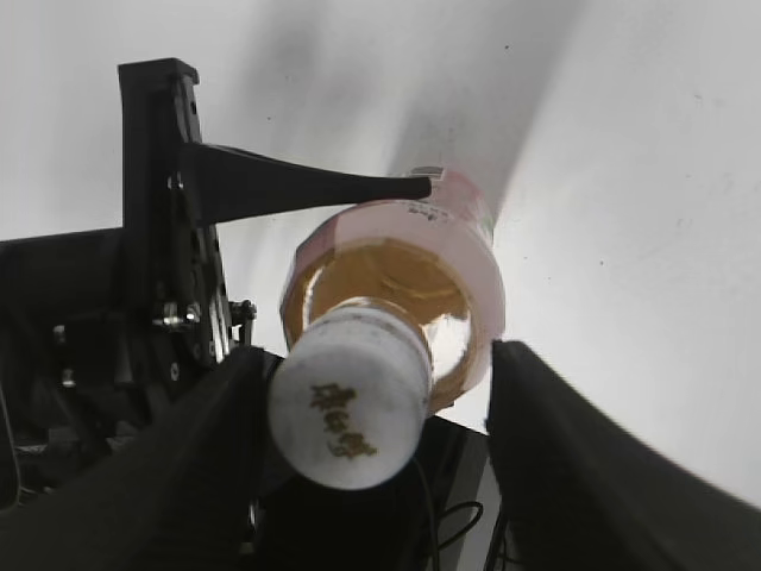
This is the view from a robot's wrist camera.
Give me the side offset to the cap at (351, 411), measured from the fingertips.
=> 0.005 metres to the left
